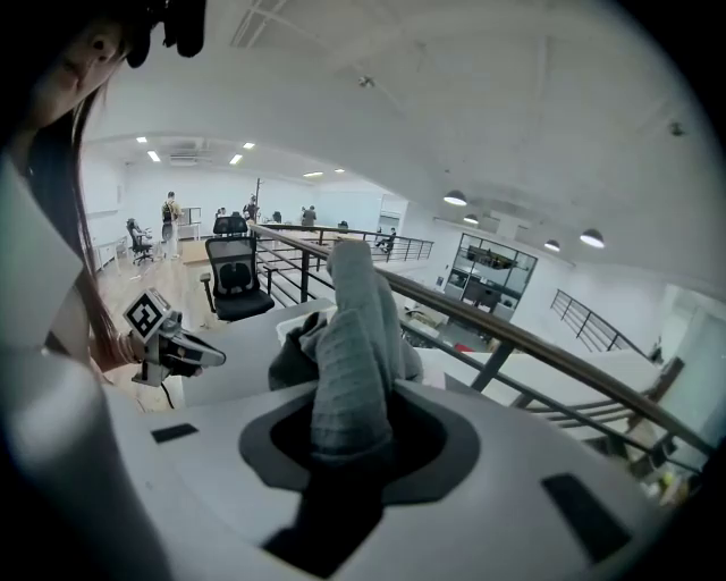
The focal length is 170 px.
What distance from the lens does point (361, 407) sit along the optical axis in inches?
2.77

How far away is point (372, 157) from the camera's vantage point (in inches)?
107.10

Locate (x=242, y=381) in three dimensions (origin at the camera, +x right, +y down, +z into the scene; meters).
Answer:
(-0.386, 0.279, 0.436)

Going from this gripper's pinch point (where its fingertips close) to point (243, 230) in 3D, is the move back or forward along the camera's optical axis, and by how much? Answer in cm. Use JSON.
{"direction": "forward", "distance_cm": 137.3}

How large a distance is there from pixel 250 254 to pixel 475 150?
4.31 meters

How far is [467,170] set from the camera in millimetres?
3189

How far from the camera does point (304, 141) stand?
6.375ft

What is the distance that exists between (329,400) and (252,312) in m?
1.59

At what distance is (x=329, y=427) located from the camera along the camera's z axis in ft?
0.22

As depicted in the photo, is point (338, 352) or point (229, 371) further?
point (229, 371)

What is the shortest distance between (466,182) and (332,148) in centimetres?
355.9

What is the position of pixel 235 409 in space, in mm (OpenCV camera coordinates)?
(-57, 51, 56)

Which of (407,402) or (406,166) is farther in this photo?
(406,166)

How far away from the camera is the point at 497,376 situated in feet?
1.96

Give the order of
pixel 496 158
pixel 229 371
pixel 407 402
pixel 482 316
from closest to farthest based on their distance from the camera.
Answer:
pixel 407 402 → pixel 229 371 → pixel 482 316 → pixel 496 158

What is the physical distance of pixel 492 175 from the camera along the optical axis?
9.729 ft

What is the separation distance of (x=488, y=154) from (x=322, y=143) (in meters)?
3.20

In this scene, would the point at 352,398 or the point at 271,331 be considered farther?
the point at 271,331

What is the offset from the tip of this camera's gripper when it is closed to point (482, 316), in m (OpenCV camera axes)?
(0.481, 0.037, 0.497)

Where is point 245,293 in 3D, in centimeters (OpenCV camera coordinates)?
(-122.0, -0.2, 154.9)

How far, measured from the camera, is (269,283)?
1.51 metres

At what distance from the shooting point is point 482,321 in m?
0.60

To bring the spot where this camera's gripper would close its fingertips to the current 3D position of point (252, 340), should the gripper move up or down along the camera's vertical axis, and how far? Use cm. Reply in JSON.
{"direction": "down", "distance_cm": 13.9}

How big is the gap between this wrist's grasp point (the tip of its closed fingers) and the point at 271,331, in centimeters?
70.8

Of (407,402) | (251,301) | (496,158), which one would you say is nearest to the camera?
(407,402)

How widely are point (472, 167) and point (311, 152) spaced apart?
348.2 cm

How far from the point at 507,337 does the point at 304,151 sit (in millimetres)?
3120
